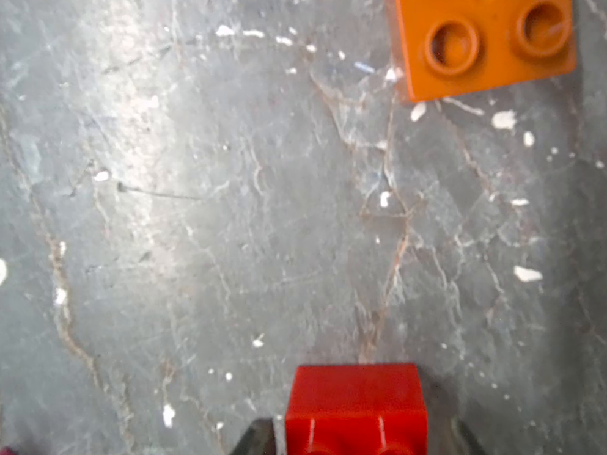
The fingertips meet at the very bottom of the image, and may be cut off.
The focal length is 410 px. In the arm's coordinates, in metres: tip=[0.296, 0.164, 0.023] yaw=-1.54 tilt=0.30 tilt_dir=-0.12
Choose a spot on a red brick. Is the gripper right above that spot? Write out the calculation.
Red brick: pixel (357, 445)
Going straight down, the gripper lands at: (366, 439)
Error right in the image ≈ -0.003 m
Error up in the image ≈ 0.003 m
Image right, in the arm's axes = (cos(yaw), sin(yaw)) = (cos(-1.54), sin(-1.54)) = (0.031, -1.000)
Image up, in the arm's axes = (-sin(yaw), cos(yaw)) = (1.000, 0.031)
Move = error right × image right + error up × image up = -0.003 × (0.031, -1.000) + 0.003 × (1.000, 0.031) = (0.003, 0.003) m
New position = tip + move = (0.296, 0.164) + (0.003, 0.003) = (0.299, 0.167) m
Distance to move = √(0.003² + 0.003²) = 0.004 m
Lined up (within 0.02 m)? 0.004 < 0.02, so yes
